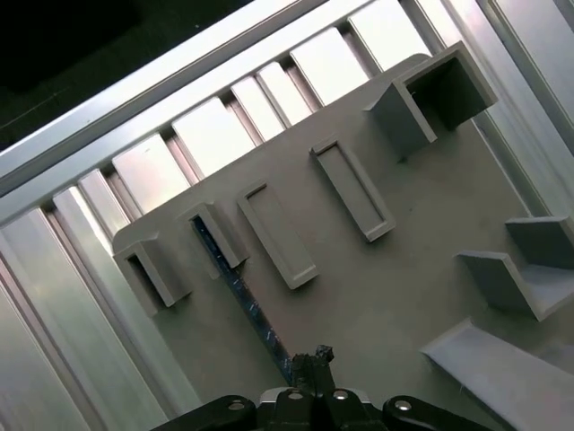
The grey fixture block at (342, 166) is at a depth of 18.6 cm.
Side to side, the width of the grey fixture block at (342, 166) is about 1.8 cm.
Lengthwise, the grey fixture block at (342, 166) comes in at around 5.6 cm.
